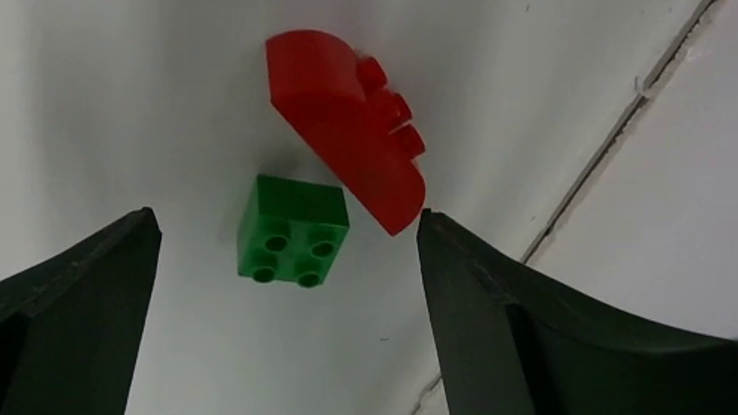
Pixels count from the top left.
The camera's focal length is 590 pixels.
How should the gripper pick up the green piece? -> Grip it by opposite flat sides.
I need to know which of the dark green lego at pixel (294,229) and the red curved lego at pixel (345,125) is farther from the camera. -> dark green lego
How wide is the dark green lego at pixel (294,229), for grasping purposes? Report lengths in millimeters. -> 36
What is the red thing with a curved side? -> It is a toy building block with studs.
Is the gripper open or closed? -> The gripper is open, with its fingers apart.
